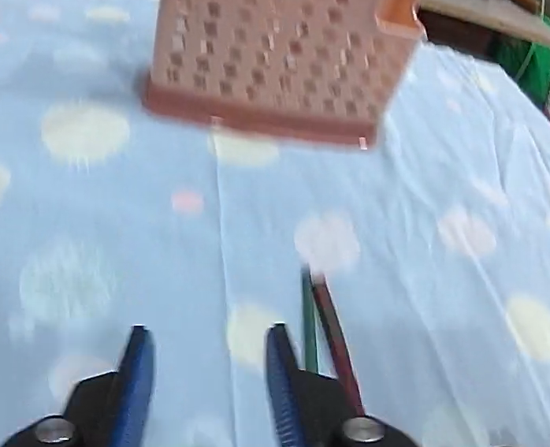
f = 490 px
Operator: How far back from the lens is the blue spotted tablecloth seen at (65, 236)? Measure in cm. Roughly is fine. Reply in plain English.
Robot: The blue spotted tablecloth seen at (65, 236) sits about 25 cm away.
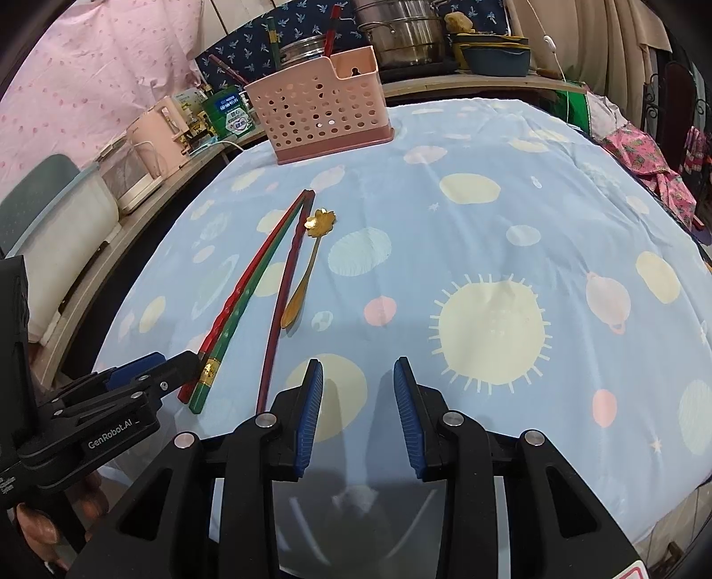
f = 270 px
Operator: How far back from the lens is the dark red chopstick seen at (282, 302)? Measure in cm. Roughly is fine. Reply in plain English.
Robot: The dark red chopstick seen at (282, 302) sits about 18 cm away.
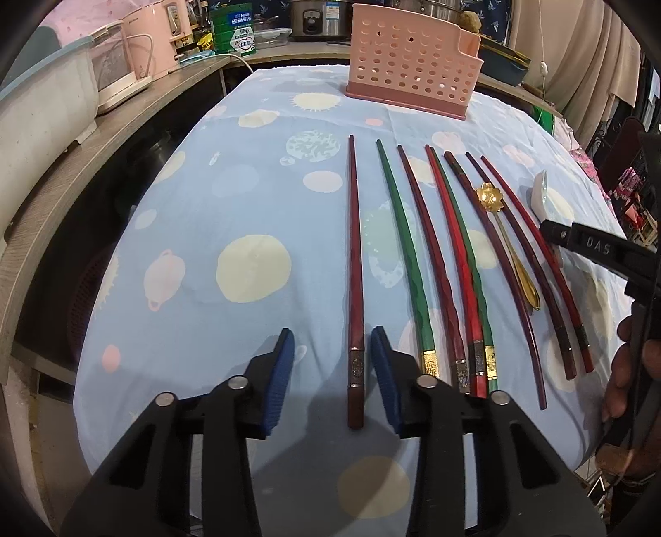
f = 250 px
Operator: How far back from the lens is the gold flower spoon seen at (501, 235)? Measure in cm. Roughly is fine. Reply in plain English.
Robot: The gold flower spoon seen at (501, 235) sits about 17 cm away.
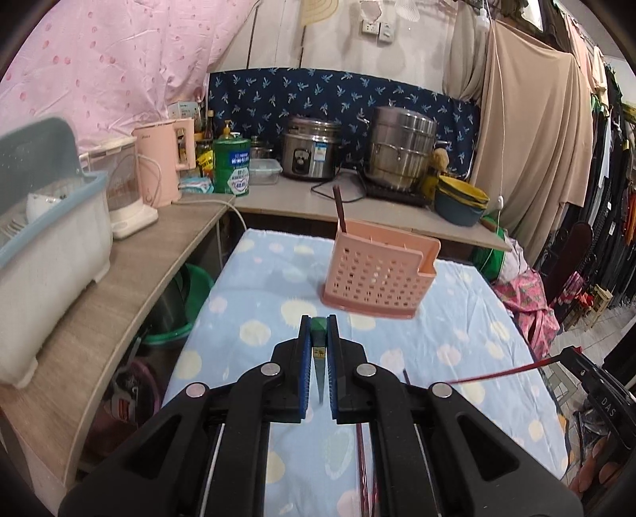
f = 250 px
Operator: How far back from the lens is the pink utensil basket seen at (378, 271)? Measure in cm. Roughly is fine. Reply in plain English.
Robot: The pink utensil basket seen at (378, 271) sits about 38 cm away.
